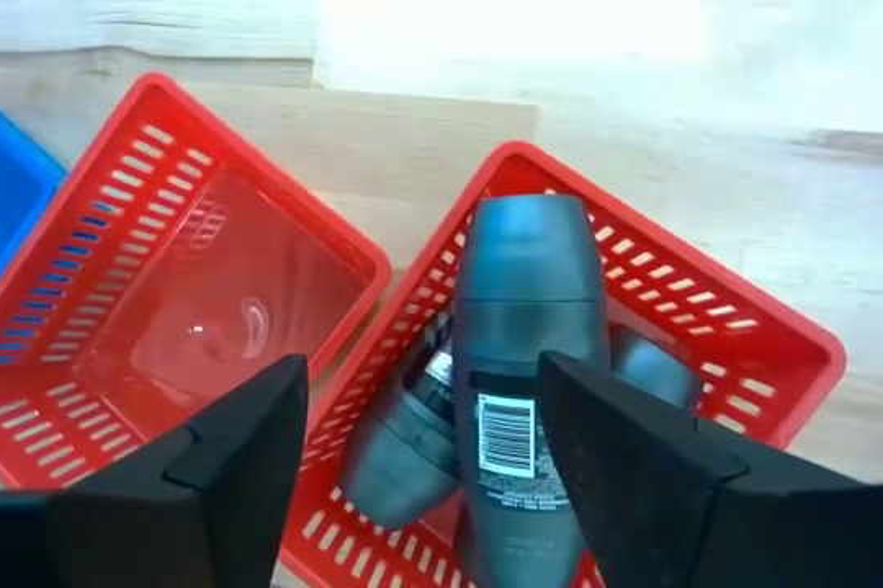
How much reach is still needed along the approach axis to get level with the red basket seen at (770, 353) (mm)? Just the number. 49
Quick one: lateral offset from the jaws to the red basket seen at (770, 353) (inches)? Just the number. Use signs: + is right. 4.2
